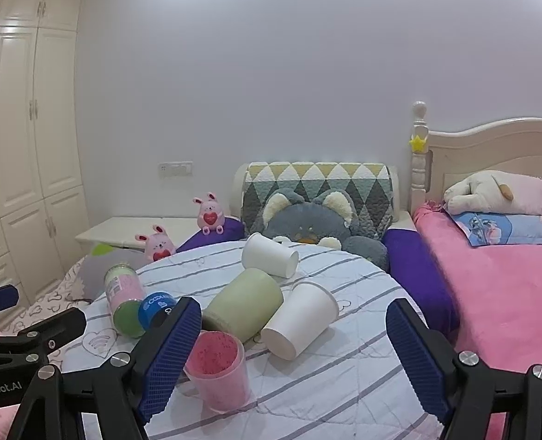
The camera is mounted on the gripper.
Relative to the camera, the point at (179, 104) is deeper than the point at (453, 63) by 45 centimeters.
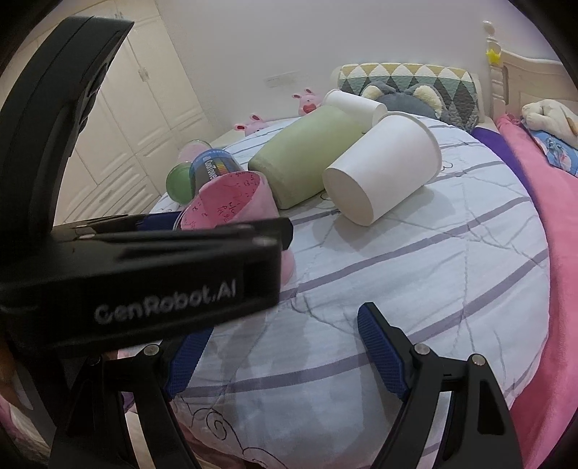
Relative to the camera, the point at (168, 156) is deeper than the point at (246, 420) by 154 centimeters.
